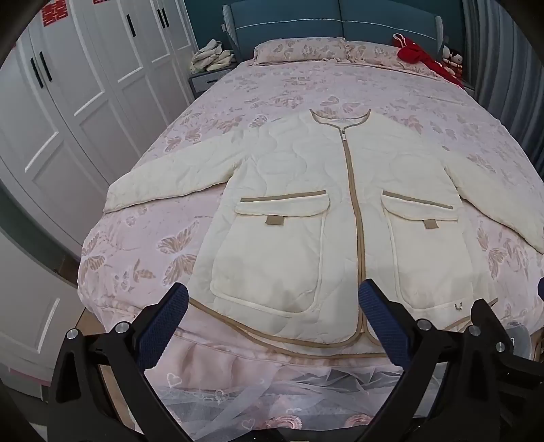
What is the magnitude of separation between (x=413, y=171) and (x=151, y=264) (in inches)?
22.56

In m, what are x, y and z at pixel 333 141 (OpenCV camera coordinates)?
(0.150, -0.194, 0.472)

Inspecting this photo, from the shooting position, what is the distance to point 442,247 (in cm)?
25.6

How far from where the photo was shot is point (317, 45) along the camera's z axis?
3.488 ft

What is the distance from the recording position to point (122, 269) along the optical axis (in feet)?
1.158

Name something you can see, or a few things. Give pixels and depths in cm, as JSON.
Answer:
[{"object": "pink butterfly quilt", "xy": [238, 102], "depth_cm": 76.5}, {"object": "cream quilted jacket", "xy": [306, 190], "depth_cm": 38.3}]

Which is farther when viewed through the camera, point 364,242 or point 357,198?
point 357,198

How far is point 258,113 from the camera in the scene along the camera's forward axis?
66.7cm

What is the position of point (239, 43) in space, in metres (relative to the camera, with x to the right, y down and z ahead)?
(-0.288, -1.566, 1.332)

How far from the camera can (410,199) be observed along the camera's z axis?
32.9 centimetres

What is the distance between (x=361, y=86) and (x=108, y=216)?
43.49 inches

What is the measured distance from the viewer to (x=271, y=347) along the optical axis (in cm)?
25.3

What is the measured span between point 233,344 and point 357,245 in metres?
0.235

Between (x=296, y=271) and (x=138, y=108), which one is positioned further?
(x=138, y=108)

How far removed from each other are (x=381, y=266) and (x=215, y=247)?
25.9 centimetres

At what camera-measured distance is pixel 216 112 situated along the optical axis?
0.735 m

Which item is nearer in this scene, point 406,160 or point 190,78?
point 406,160

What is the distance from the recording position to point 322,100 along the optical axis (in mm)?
677
